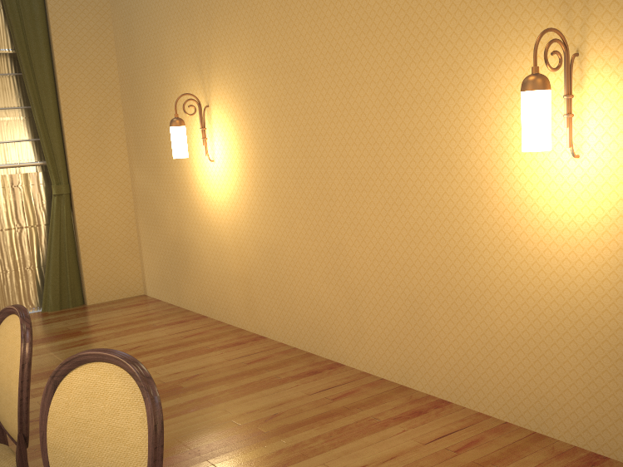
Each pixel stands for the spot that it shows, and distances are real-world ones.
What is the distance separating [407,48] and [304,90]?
95 cm

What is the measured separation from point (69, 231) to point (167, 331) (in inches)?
67.2

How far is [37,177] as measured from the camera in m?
6.80

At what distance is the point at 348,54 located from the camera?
416cm

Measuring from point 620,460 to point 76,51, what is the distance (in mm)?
5657

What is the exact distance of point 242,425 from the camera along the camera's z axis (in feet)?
12.3

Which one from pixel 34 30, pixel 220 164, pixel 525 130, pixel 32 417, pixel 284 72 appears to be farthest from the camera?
pixel 34 30

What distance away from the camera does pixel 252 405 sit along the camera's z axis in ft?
13.2

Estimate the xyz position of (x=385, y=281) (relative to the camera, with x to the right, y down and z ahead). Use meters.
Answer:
(0.42, 0.27, 4.15)

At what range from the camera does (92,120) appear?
270 inches

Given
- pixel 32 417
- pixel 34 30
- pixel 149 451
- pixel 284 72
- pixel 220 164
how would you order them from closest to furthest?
pixel 149 451
pixel 32 417
pixel 284 72
pixel 220 164
pixel 34 30

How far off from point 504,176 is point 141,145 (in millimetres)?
4205

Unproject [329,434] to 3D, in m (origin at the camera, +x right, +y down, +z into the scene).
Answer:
(0.09, 0.98, 3.55)

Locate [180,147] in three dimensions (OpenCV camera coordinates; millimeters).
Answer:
(-946, -623, 5442)

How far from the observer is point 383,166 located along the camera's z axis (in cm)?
404

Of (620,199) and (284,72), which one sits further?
(284,72)

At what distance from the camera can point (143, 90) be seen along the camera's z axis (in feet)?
21.5

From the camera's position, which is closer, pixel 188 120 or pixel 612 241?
pixel 612 241

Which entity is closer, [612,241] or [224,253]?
[612,241]

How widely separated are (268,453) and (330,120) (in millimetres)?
1977

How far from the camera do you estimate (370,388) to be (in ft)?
13.6

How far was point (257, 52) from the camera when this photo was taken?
494cm

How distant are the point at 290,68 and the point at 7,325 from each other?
2.67 metres
